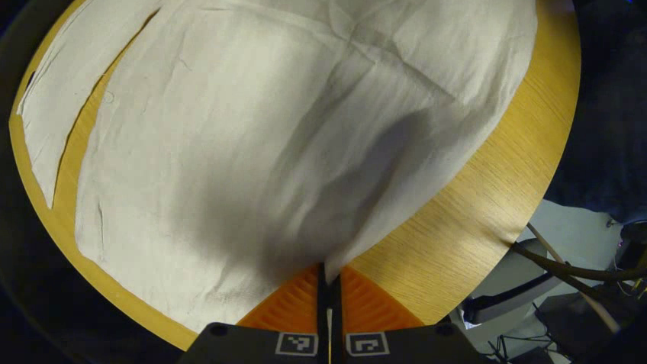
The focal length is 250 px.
<question>Point (194,61) is how far from the camera? No need to be exact.</question>
<answer>0.12 m.</answer>
<question>Distance of point (184,193) from the lens? No need to be exact.</question>
<answer>0.14 m.</answer>
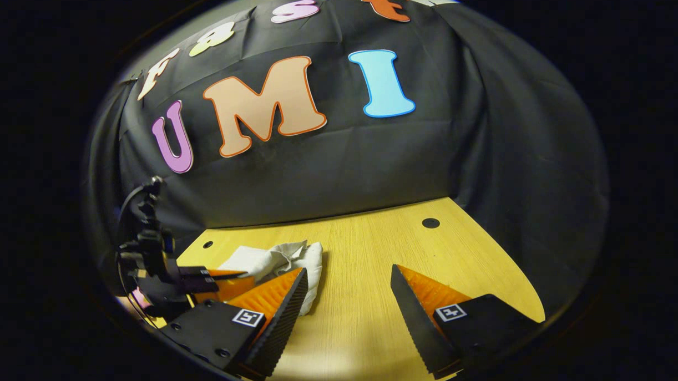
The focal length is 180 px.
<question>Point (473,242) is how far from the camera? No need to be exact.</question>
<answer>0.36 m.</answer>
<question>Distance of point (362,123) from the lens? No need to be exact.</question>
<answer>0.50 m.</answer>
